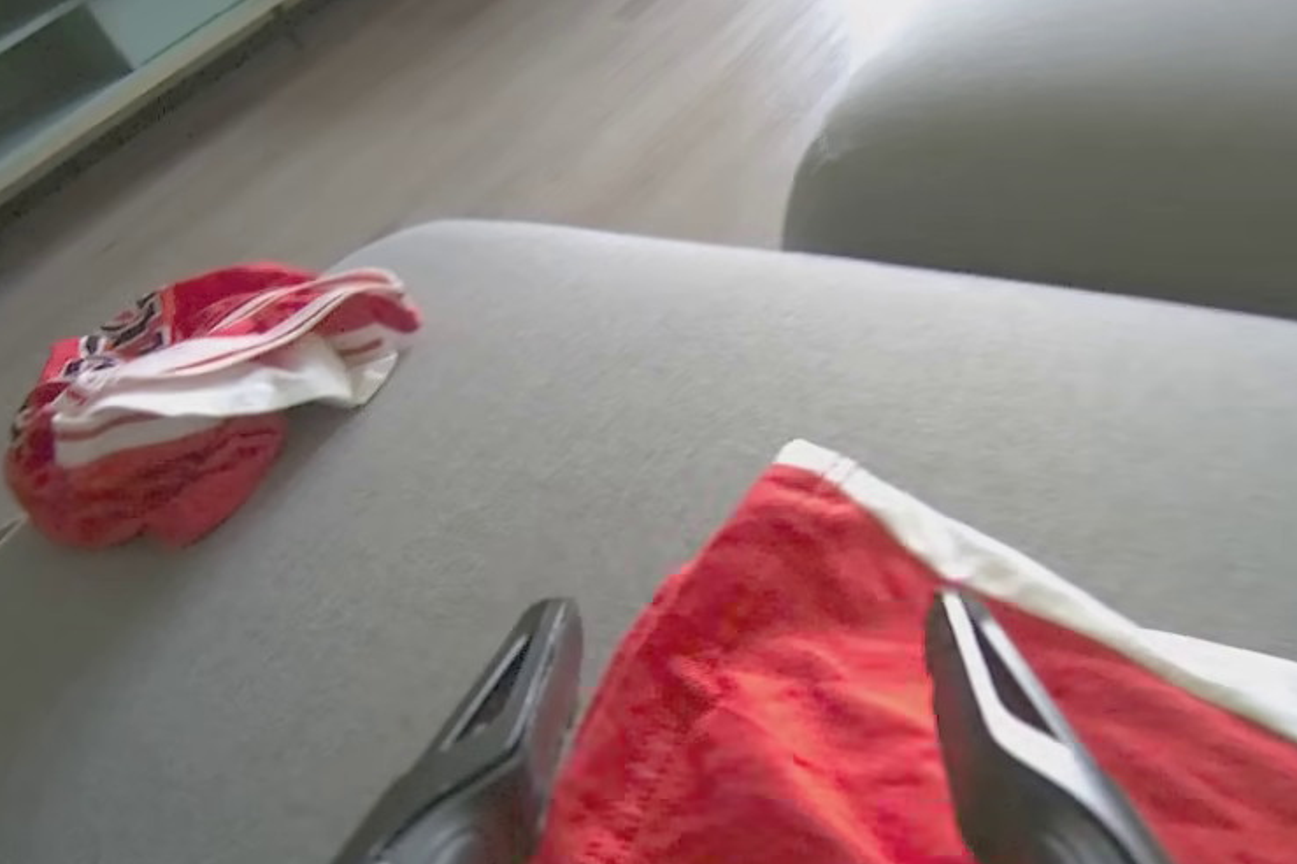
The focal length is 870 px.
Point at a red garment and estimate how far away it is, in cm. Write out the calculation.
Position in the image: (148, 429)
Edge pixels: (17, 498), (403, 297)
Size in the image = √((403 - 17)² + (498 - 297)²) = 435 px
Actual size ≈ 18.4 cm
Depth = focal length × actual size / size in the image = 870 × 18.4 / 435 = 36.8 cm
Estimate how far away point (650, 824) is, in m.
0.161
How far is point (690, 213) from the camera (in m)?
1.133
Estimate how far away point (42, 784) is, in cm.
29.3
